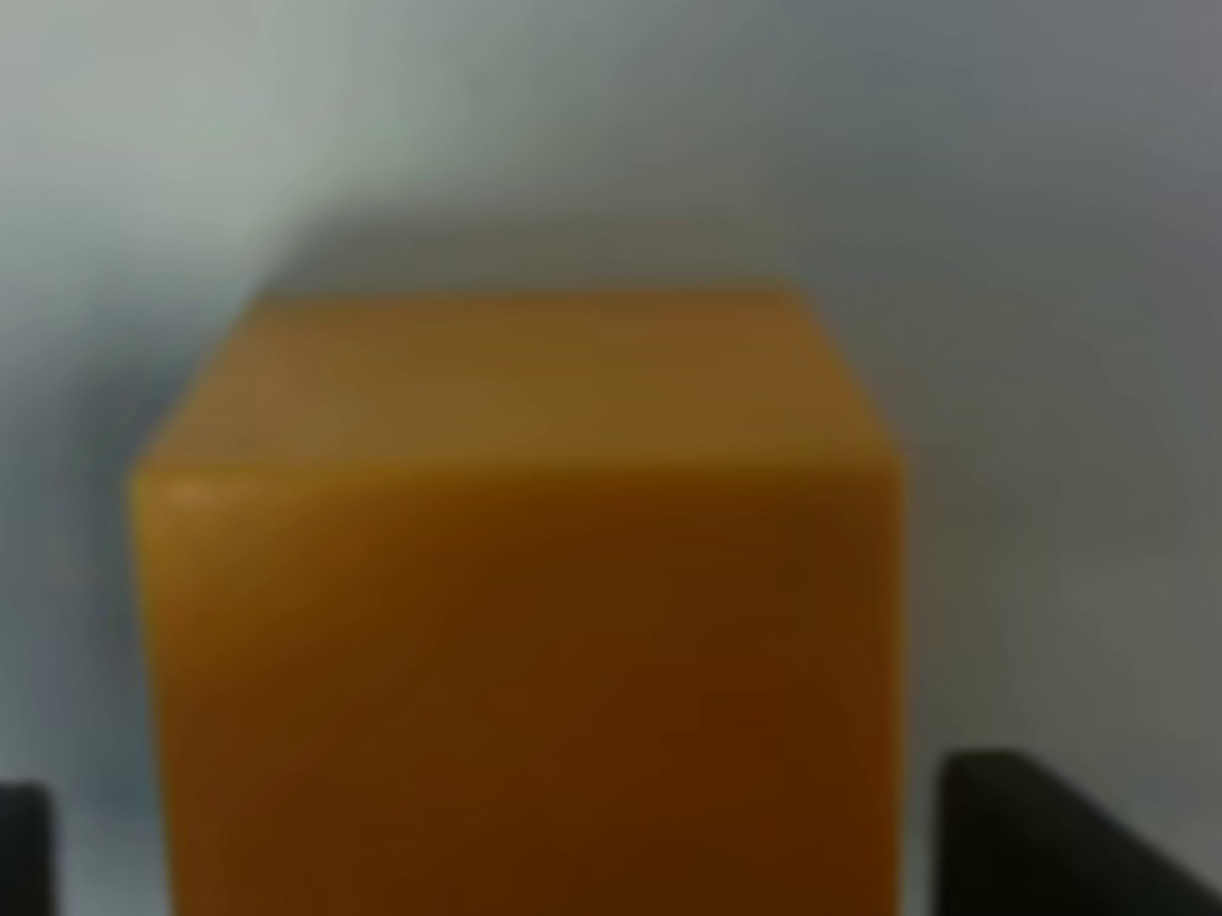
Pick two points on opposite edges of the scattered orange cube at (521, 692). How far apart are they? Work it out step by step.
Real span ≈ 4.5 cm
Edges: (153, 692), (902, 692)
Span in pixels = 902 − 153 = 749 px
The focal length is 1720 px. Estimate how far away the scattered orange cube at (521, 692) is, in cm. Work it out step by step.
Distance from the camera = focal length × real span / span in pixels = 1720 × 4.5 / 749 = 10.3 cm
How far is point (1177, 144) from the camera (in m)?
0.118
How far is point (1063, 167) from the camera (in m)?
0.120
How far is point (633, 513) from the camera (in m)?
0.099
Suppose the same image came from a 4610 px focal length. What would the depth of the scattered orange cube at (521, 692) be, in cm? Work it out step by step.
Distance from the camera = focal length × real span / span in pixels = 4610 × 4.5 / 749 = 27.7 cm
